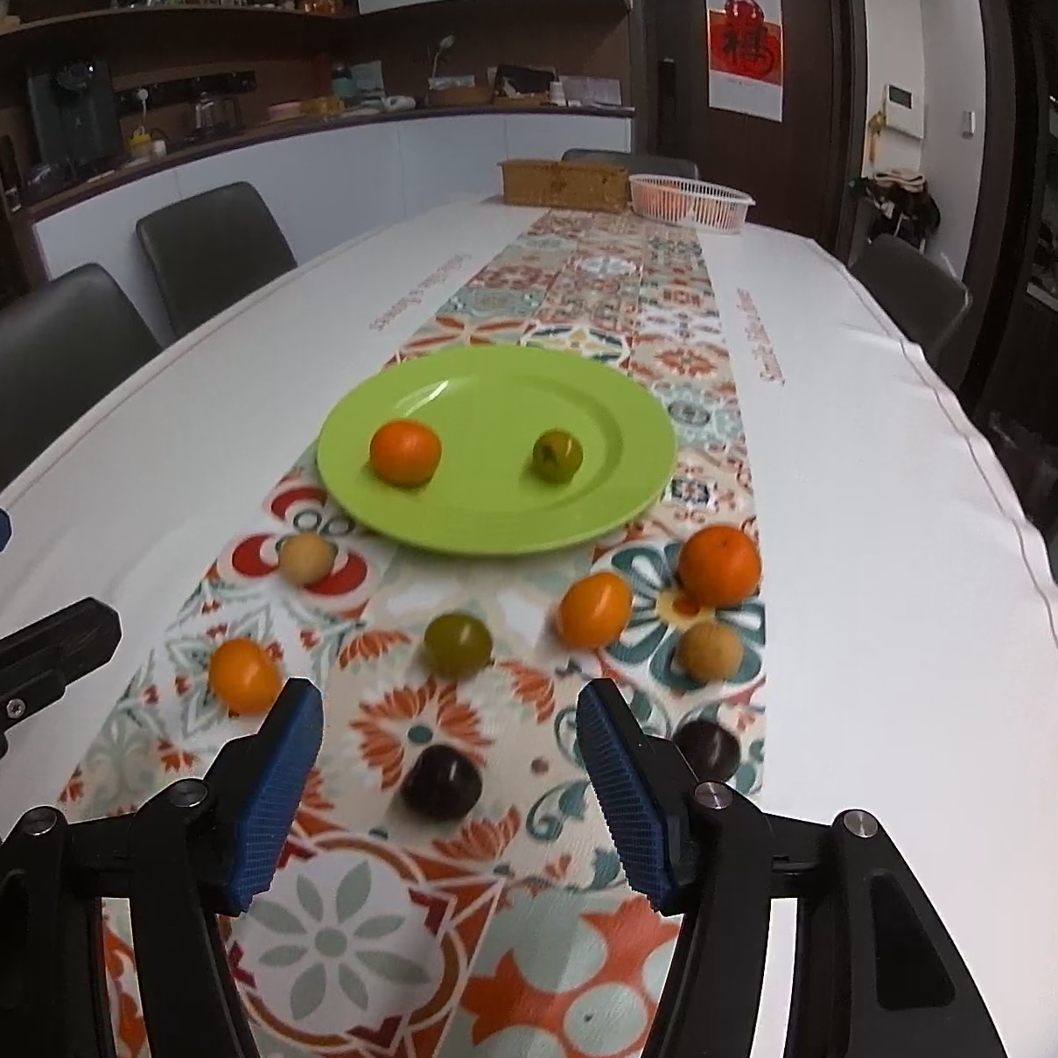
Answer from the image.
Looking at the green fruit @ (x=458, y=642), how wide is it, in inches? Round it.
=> approx. 1 inch
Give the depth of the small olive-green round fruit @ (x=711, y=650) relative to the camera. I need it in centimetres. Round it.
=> approx. 20 centimetres
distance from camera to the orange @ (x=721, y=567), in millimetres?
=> approx. 222 millimetres
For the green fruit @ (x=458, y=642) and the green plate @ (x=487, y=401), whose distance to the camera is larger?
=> the green plate
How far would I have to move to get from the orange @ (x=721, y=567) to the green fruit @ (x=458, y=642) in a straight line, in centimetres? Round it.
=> approx. 12 centimetres
